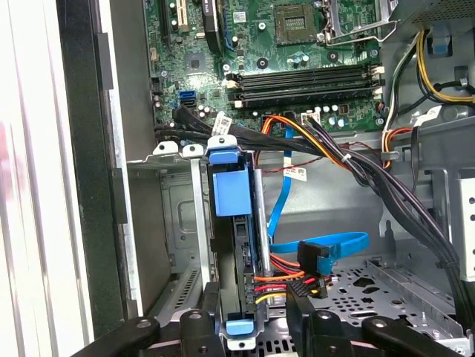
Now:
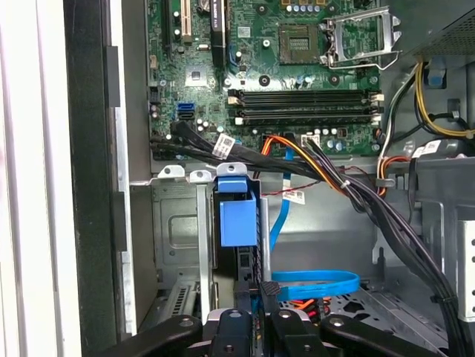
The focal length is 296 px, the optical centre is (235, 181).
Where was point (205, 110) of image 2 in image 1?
[206, 96]
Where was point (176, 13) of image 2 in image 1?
[172, 5]
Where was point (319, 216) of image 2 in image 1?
[326, 195]
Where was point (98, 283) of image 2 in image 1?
[102, 253]
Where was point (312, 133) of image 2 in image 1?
[312, 111]
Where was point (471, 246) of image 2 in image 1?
[469, 204]
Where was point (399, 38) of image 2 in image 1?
[396, 7]
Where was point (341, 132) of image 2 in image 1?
[343, 108]
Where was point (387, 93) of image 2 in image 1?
[390, 65]
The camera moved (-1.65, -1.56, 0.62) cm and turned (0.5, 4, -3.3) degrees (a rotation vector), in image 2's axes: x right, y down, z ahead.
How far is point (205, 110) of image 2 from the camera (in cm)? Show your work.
Same point in image 1: (206, 96)
Lens distortion: small
With the camera's turn undone = (206, 96) rotated by (-0.5, -4, 3.3) degrees = (190, 96)
Shift in x = 190 − 205 = -15 px
Pixels from centre = 190 − 235 = -45 px
Depth = (focal length × move right − pixels from centre × move ahead) ÷ shift = (296 × (-1.65) − (-45) × 0.62) ÷ (-15) = (-488.4 − (-27.9)) ÷ (-15) = -460.5 ÷ (-15) = 30.7 cm
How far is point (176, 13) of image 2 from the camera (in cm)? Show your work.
Same point in image 1: (172, 5)
Lens distortion: small
With the camera's turn undone = (172, 5) rotated by (-0.5, -4, 3.3) degrees = (161, 2)
Shift in x = 161 − 176 = -15 px
Pixels from centre = 161 − 235 = -74 px
Depth = (focal length × move right − pixels from centre × move ahead) ÷ shift = (296 × (-1.65) − (-74) × 0.62) ÷ (-15) = (-488.4 − (-45.88)) ÷ (-15) = -442.52 ÷ (-15) = 29.5 cm
